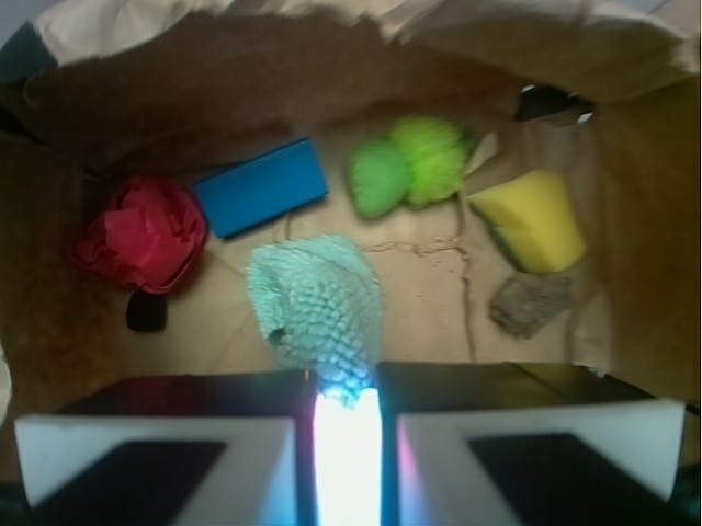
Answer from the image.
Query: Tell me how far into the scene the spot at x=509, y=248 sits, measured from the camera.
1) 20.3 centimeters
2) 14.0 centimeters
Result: 1) 20.3 centimeters
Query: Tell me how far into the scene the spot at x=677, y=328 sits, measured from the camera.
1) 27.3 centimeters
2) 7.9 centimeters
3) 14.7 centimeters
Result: 3) 14.7 centimeters
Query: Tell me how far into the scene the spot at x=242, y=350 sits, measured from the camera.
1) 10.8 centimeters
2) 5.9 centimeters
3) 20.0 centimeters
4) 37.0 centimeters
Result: 3) 20.0 centimeters
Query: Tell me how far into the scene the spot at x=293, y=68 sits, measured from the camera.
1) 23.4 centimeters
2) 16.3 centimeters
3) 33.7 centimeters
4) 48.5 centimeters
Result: 2) 16.3 centimeters
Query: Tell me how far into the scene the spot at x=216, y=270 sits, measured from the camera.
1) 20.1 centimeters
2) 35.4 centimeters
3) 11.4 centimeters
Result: 1) 20.1 centimeters
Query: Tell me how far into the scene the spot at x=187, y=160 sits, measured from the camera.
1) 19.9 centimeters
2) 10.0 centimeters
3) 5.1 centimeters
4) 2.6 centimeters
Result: 1) 19.9 centimeters
